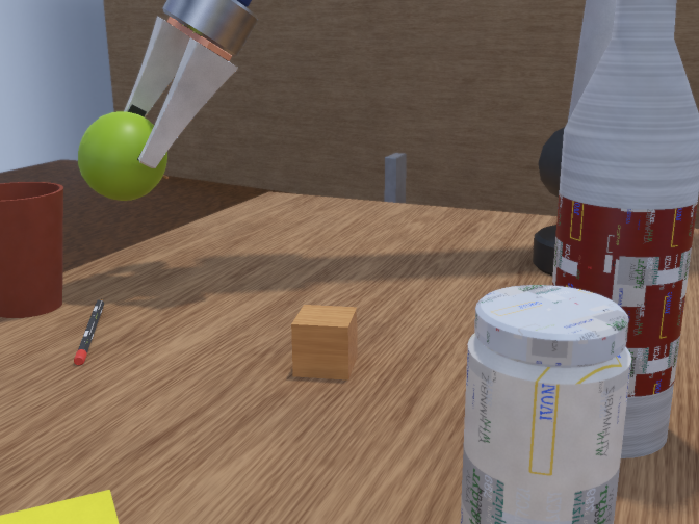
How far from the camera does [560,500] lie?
1.070ft

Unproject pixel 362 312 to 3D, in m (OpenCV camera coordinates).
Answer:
(0.012, 0.045, 0.682)

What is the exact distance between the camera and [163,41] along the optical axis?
721 millimetres

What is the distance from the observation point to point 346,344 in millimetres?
543

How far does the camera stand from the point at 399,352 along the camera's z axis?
1.956 ft

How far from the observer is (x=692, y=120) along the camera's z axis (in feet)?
1.315

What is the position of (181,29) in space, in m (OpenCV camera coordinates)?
(-0.152, -0.211, 0.697)

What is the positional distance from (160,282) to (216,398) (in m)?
0.271

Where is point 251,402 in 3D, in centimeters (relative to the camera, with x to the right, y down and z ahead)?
(-6.6, 9.5, 51.9)

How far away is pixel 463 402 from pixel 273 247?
418 millimetres

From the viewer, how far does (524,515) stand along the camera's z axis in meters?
0.331

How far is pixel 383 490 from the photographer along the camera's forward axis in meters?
0.419

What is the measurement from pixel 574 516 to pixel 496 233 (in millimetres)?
632

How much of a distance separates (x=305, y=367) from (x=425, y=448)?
0.416 ft

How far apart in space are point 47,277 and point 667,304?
1.670ft

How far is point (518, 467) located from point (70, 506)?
0.186 meters

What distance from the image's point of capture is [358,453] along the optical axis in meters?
0.456

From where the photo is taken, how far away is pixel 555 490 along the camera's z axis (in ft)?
1.065
